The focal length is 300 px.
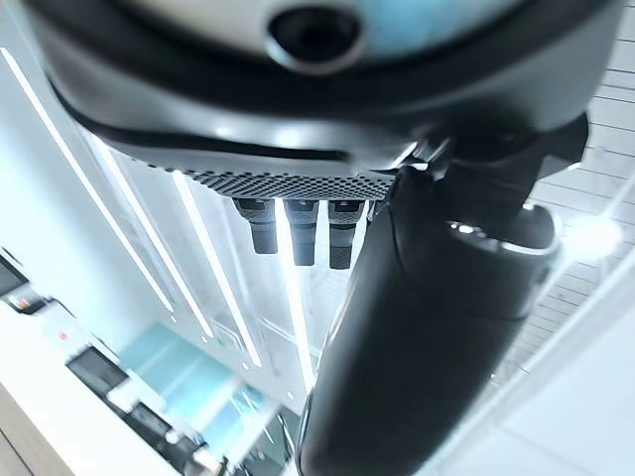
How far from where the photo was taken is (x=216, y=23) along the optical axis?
0.137 ft

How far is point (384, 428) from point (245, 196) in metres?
0.085

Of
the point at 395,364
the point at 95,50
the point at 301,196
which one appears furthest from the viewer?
the point at 301,196

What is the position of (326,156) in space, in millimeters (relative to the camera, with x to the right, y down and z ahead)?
(-1, -21, 67)

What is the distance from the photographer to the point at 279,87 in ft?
0.161

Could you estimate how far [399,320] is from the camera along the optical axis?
6.0cm

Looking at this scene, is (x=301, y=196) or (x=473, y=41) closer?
(x=473, y=41)

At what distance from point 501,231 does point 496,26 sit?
0.031 metres

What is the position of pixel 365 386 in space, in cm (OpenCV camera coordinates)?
(0.8, 3.2, 7.0)

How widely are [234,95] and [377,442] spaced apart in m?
0.084

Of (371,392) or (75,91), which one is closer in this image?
(75,91)

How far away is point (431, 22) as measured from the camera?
0.040 meters

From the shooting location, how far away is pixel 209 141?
61 millimetres

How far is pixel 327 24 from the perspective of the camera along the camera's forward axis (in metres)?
0.042

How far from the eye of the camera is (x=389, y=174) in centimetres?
7.8

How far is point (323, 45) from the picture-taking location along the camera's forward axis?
44 mm

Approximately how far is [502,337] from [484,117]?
0.042 meters

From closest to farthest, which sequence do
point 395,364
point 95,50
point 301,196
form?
point 95,50, point 395,364, point 301,196

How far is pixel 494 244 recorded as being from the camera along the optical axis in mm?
53

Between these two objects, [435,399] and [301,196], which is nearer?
[435,399]

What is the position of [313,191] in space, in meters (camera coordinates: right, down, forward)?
(-0.006, -0.019, 0.101)

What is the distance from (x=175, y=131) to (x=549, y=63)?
0.209ft
